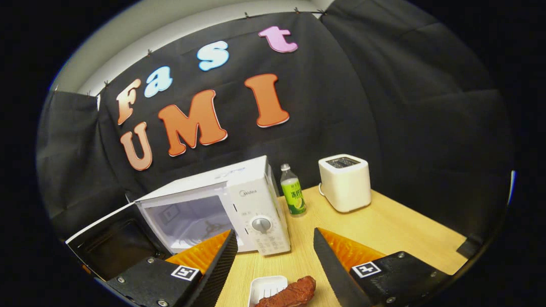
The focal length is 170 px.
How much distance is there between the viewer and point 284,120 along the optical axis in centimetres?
75.9

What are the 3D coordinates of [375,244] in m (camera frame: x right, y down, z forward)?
(0.237, 0.233, 0.256)

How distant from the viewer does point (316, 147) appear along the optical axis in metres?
0.773

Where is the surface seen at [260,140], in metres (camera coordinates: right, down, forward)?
(-0.059, -0.071, 0.766)

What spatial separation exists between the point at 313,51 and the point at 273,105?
0.449m

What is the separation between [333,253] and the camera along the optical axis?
0.092 m

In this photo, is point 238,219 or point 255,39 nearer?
point 238,219

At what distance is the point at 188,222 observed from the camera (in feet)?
1.791

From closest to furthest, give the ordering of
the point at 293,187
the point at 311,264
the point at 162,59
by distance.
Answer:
the point at 311,264 → the point at 293,187 → the point at 162,59

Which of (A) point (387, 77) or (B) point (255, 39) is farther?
(B) point (255, 39)

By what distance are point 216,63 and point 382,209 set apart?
104.7 cm

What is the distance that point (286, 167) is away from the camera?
53.4 centimetres

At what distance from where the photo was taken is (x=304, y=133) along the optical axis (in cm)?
76.6

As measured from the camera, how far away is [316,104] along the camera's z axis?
752 millimetres

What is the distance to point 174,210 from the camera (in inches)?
20.34

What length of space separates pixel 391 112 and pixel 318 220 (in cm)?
67.5

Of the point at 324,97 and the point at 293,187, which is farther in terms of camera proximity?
the point at 324,97

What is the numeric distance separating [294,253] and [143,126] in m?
1.025

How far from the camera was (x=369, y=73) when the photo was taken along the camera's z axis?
2.125 ft

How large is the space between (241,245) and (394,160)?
0.827 meters

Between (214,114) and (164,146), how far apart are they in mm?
360

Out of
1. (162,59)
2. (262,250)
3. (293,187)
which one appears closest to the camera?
(262,250)

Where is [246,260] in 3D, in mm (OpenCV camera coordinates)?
(-71, 318, 331)
